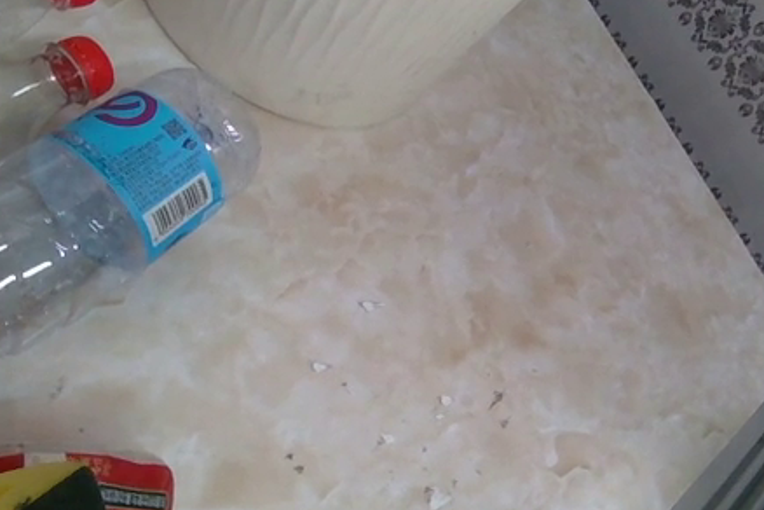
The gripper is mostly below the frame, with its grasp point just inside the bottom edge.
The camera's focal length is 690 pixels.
Looking at the image, how far left or right of the fingertips is the blue label @ (136, 140)? Give it in cm. Tell me briefly.
Just about 12.9 centimetres left.

Estimate how far from the lens the blue label @ (136, 140) is. Give it in cm. Tell me briefly.
29.0 centimetres.

